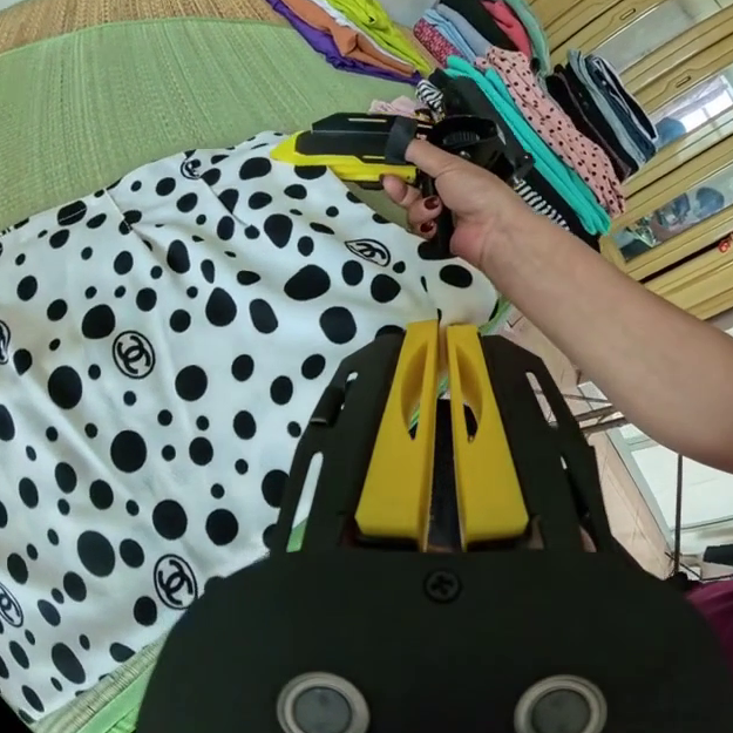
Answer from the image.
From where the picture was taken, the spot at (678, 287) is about 1.400 m away.
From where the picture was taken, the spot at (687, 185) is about 1.101 m away.
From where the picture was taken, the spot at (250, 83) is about 0.523 m away.
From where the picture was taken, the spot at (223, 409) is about 0.342 m away.
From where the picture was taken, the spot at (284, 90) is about 0.569 m away.
